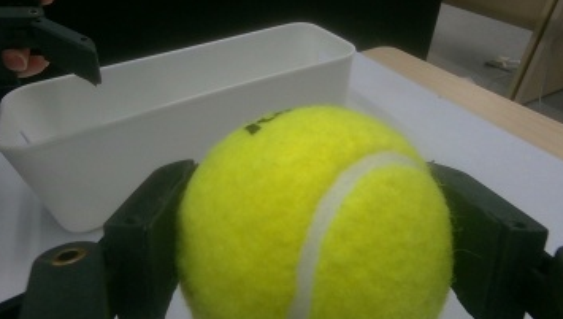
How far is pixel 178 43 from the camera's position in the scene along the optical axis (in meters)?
0.948

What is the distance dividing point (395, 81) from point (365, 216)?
0.429m

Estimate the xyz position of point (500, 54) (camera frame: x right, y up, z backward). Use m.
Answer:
(1.299, 0.622, -2.059)

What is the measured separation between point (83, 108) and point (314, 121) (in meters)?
0.288

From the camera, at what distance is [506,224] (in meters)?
0.067

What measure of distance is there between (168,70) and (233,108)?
0.092m

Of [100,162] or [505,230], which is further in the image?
[100,162]

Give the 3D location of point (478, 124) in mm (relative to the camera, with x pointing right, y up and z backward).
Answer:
(211, 38, -374)

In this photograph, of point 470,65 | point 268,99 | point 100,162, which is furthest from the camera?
point 470,65

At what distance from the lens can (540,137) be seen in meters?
0.386

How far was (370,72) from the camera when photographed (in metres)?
0.476

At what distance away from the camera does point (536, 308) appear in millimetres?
65

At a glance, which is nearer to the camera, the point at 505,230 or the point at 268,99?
the point at 505,230

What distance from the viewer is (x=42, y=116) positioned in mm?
281

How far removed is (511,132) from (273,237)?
0.427 metres

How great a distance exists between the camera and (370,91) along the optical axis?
1.422 feet

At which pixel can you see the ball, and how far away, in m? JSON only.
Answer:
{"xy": [311, 230], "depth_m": 0.060}

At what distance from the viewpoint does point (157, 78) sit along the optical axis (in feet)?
1.025
